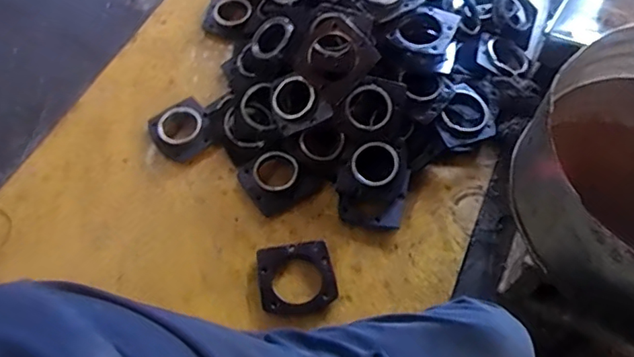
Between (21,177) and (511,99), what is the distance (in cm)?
119.0

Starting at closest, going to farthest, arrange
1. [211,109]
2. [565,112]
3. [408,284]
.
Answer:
[408,284], [565,112], [211,109]

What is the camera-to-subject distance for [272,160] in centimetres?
122.3

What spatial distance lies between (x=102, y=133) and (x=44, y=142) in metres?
0.148

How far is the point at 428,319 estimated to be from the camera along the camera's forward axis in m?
0.565

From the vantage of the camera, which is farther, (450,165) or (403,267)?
(450,165)

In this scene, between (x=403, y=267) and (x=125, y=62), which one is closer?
(x=403, y=267)

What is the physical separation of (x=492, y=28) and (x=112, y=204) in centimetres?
104.0

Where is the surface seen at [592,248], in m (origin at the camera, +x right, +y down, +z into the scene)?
(0.404, 0.102, 0.763)

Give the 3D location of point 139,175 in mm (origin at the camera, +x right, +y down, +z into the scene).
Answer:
(-424, -6, 1241)

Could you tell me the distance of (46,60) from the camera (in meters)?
1.434

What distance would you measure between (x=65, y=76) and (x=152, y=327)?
4.649 feet

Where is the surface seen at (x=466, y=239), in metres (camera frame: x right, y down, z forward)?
(0.321, 0.132, 1.120)

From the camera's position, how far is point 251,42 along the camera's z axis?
1326mm

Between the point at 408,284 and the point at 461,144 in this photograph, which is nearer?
the point at 408,284

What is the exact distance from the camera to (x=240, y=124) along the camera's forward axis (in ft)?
4.150

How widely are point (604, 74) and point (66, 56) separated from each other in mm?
1355

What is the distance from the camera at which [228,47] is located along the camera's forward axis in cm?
143.2

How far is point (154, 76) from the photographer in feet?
4.631

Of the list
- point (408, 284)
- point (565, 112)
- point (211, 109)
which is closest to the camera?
point (408, 284)

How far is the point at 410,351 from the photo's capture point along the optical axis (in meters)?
0.545

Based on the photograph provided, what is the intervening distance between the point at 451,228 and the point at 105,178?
0.812 meters

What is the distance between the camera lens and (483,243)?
112.3 centimetres
